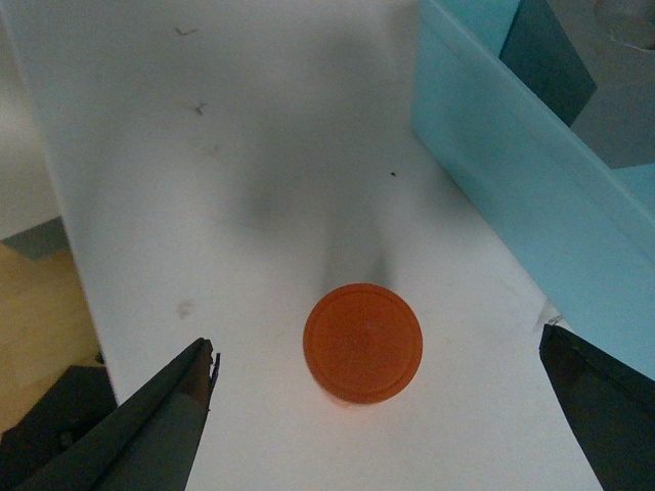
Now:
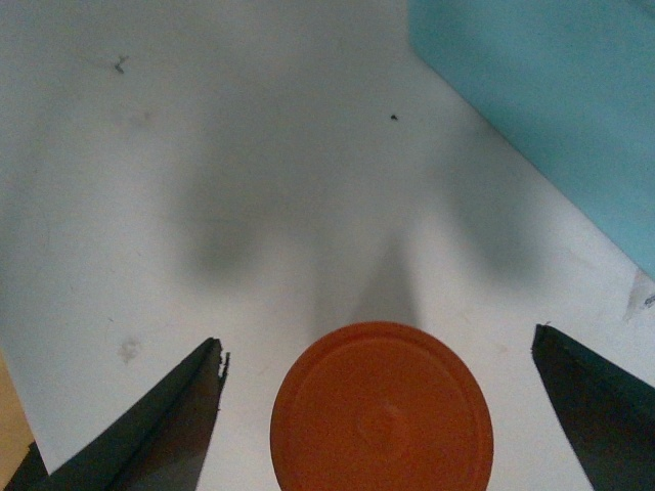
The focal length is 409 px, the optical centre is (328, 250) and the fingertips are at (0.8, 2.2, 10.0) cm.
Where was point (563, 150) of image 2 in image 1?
[504, 215]
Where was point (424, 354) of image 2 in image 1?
[392, 304]
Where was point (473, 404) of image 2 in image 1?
[413, 332]
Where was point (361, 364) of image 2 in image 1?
[358, 304]
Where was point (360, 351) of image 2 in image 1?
[358, 297]
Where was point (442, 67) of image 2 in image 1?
[431, 145]
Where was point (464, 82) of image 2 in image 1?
[445, 158]
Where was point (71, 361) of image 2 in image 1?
[140, 312]
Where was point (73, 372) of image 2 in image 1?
[140, 320]
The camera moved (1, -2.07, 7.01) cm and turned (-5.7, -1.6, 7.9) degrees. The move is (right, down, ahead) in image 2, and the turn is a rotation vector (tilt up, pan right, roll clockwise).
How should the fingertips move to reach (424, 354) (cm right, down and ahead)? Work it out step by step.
In image 1: (392, 304)
Lens distortion: small
Without the rotation = (392, 304) rotated by (5.7, 1.6, -7.9) degrees = (407, 253)
Parallax in y = 253 - 354 = -101 px
Pixels from centre = 253 - 250 = 3 px
Depth = (focal length * move down - pixels from centre * move ahead) / parallax = (409 * (-2.07) - 3 * 7.01) / (-101) = (-846.63 - 21.03) / (-101) = -867.66 / (-101) = 8.6 cm
Right of the camera = (x - centre x) * depth / focal length = (424 - 328) * 8.6 / 409 = 2.0 cm
Down from the camera = (y - centre y) * depth / focal length = (354 - 250) * 8.6 / 409 = 2.2 cm
From the fingertips = (right, down, depth) - fingertips = (2.0, 2.2, 8.6) - (0.8, 2.2, 10.0) = (1.2, 0.0, -1.4) cm
Is that point where the fingertips would close? yes
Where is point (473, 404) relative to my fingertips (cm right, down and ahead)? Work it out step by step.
In image 1: (413, 332)
Lens distortion: small
Without the rotation = (413, 332) rotated by (5.7, 1.6, -7.9) degrees = (431, 278)
Parallax in y = 278 - 404 = -126 px
Pixels from centre = 278 - 250 = 28 px
Depth = (focal length * move down - pixels from centre * move ahead) / parallax = (409 * (-2.07) - 28 * 7.01) / (-126) = (-846.63 - 196.28) / (-126) = -1042.91 / (-126) = 8.3 cm
Right of the camera = (x - centre x) * depth / focal length = (473 - 328) * 8.3 / 409 = 2.9 cm
Down from the camera = (y - centre y) * depth / focal length = (404 - 250) * 8.3 / 409 = 3.1 cm
From the fingertips = (right, down, depth) - fingertips = (2.9, 3.1, 8.3) - (0.8, 2.2, 10.0) = (2.1, 0.9, -1.7) cm
Is that point where the fingertips would close? maybe
